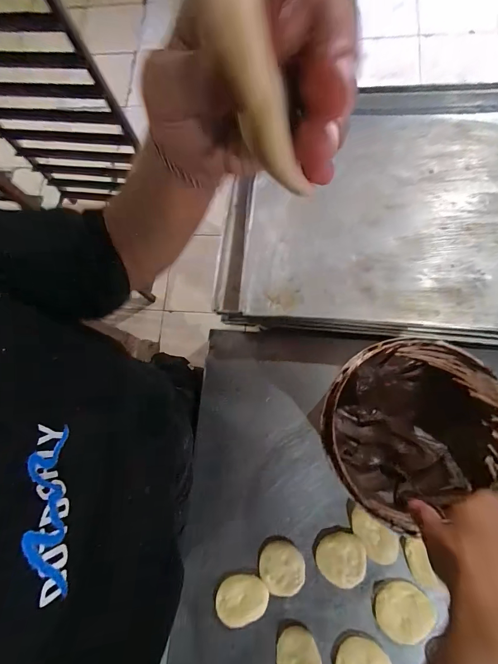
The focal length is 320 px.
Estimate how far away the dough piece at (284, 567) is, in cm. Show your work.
Edges: (281, 538), (281, 597)
Real span ≈ 9.2 cm
Span in the image = 597 − 538 = 59 px
Distance from the camera = focal length × real span / span in the image = 320 × 9.2 / 59 = 49.9 cm
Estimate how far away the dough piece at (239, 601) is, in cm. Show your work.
Edges: (242, 572), (242, 628)
Real span ≈ 8.6 cm
Span in the image = 628 − 572 = 56 px
Distance from the camera = focal length × real span / span in the image = 320 × 8.6 / 56 = 49.1 cm
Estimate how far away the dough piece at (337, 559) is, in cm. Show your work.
Edges: (341, 530), (341, 589)
Real span ≈ 9.1 cm
Span in the image = 589 − 530 = 59 px
Distance from the camera = focal length × real span / span in the image = 320 × 9.1 / 59 = 49.4 cm
